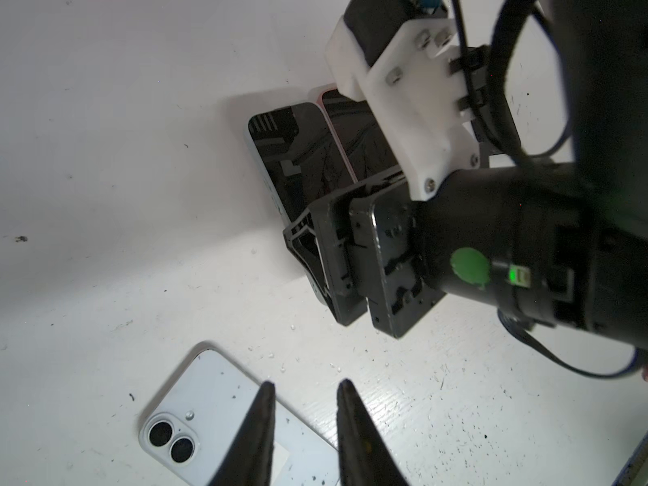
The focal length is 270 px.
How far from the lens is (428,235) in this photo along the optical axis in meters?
0.13

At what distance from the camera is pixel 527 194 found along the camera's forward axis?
103 mm

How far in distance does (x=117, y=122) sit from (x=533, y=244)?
0.28 metres

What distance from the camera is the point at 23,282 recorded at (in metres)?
0.17

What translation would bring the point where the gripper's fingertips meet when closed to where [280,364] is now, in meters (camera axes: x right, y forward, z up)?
(-0.029, 0.131, -0.044)

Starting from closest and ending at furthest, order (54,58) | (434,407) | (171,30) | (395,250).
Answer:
(395,250) < (54,58) < (171,30) < (434,407)

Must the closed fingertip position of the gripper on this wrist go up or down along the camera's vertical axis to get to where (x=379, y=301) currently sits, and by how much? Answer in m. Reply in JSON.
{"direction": "up", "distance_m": 0.024}

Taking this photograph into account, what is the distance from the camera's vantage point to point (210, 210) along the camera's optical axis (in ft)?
0.73

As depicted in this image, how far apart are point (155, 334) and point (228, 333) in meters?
0.05

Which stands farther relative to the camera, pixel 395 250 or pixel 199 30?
pixel 199 30

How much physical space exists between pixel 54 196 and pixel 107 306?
0.08 metres

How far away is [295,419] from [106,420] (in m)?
0.13

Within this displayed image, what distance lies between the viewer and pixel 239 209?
23.4 centimetres

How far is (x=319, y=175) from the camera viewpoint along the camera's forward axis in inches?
10.25

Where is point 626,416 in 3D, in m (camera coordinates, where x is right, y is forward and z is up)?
(0.391, 0.389, -0.210)

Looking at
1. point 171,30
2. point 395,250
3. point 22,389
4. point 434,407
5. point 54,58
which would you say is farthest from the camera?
point 434,407

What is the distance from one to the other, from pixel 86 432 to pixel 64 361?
0.04m

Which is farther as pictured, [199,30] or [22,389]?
[199,30]

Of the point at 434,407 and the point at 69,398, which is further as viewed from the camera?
the point at 434,407

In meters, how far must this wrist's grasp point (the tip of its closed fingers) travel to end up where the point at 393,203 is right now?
0.08

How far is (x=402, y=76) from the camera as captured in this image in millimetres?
120

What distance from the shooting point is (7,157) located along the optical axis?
175 millimetres

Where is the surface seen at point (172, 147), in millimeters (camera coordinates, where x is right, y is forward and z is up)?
(-128, 220, 75)

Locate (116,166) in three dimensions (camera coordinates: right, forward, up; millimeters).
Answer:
(-162, 201, 56)

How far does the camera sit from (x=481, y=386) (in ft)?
0.99

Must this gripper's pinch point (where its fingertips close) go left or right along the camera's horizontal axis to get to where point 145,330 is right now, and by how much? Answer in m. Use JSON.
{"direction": "left", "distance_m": 0.123}

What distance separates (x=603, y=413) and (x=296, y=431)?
406 mm
